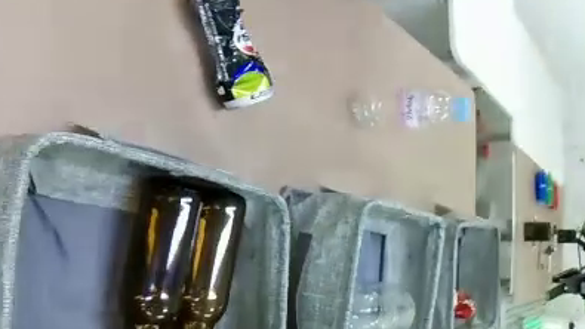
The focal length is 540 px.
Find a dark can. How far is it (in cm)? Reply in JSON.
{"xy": [230, 42], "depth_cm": 50.0}
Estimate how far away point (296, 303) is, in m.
0.58
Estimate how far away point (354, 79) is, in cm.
77.5
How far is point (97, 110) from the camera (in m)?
0.43
